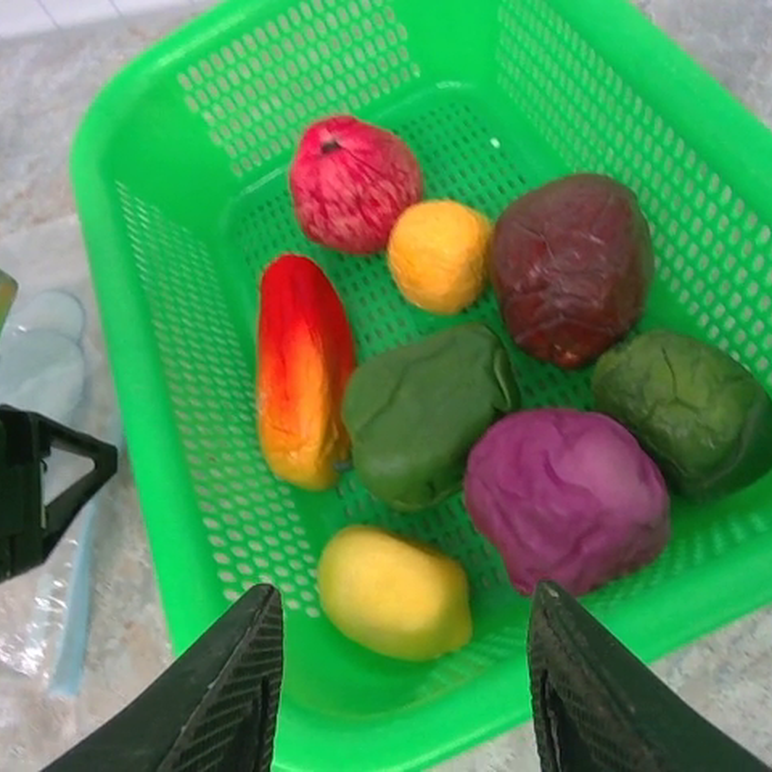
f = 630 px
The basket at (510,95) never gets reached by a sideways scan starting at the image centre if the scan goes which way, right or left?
left
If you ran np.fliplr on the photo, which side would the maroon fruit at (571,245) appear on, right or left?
left
